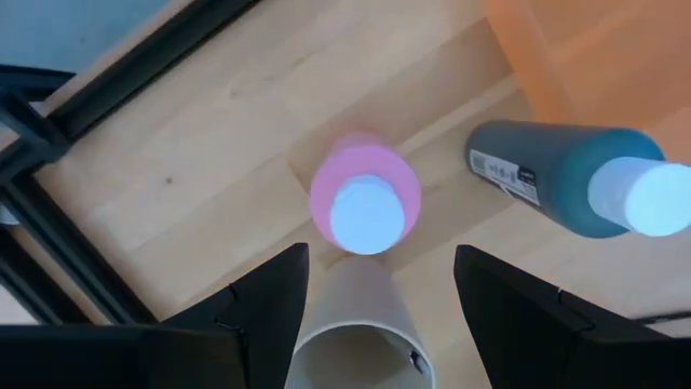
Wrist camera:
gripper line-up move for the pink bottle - Left by 0.2 inches, then up by 0.7 inches
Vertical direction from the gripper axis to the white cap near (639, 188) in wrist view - Up
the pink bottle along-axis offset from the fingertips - 1.0 inches
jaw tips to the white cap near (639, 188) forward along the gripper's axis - 0.8 inches
